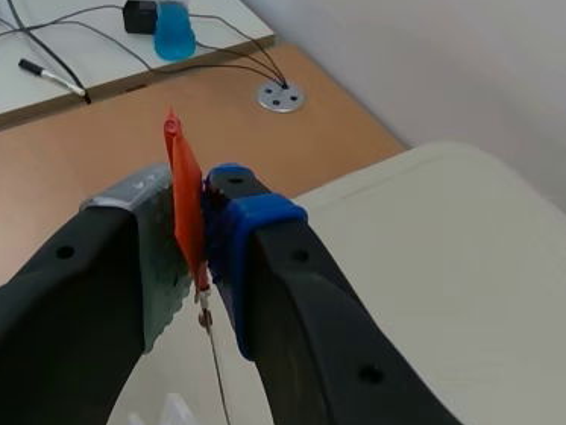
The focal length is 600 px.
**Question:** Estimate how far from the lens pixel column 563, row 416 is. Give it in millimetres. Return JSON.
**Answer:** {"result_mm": 401}

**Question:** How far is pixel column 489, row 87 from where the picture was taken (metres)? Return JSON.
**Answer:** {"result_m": 0.706}

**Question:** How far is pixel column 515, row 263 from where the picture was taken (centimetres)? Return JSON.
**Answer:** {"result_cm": 47.8}

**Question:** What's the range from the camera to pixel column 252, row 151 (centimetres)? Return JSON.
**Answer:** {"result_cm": 84.5}

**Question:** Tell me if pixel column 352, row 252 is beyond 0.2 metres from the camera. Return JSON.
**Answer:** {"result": true}

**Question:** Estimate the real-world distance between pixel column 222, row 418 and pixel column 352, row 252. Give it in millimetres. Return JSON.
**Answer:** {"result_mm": 163}

